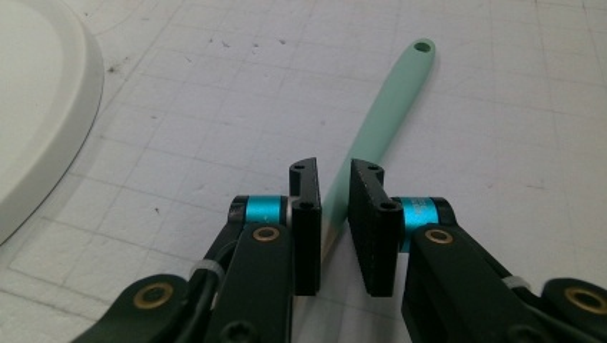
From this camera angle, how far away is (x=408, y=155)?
0.415ft

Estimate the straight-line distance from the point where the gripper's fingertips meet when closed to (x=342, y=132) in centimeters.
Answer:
3.2

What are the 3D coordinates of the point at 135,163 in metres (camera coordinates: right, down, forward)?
(-0.071, -0.003, 0.130)

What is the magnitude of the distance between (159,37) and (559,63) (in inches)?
8.04

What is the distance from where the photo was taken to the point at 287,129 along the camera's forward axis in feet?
0.44

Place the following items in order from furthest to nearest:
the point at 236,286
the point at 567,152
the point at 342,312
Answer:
the point at 567,152, the point at 342,312, the point at 236,286

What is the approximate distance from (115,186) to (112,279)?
0.04m

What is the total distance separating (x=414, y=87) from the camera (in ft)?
0.44

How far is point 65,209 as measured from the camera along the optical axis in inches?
4.73

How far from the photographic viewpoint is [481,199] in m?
0.12

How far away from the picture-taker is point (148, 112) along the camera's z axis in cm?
14.3

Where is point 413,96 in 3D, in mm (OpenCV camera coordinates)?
(47, -32, 133)

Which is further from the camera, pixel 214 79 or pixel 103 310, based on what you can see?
pixel 214 79

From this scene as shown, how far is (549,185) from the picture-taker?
4.63 inches

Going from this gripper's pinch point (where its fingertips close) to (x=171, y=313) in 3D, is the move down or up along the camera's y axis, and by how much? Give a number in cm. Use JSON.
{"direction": "down", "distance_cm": 1.6}

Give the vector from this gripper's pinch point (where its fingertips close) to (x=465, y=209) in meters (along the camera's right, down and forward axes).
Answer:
(0.050, 0.007, 0.001)

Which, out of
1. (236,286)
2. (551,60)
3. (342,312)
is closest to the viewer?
(236,286)

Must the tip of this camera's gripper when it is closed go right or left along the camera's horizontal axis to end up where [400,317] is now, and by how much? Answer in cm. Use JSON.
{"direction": "right", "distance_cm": 2.1}

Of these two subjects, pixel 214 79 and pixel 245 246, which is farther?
pixel 214 79

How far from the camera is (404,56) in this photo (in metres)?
0.15

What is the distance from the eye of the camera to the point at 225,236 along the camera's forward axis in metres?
0.08

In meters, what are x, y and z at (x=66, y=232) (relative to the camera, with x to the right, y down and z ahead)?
(-0.089, 0.023, 0.116)

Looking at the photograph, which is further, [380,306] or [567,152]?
[567,152]

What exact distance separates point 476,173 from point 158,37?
0.17m

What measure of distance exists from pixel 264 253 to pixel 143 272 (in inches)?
2.64

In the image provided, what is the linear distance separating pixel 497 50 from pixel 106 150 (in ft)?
0.62

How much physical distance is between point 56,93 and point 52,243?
0.07 metres
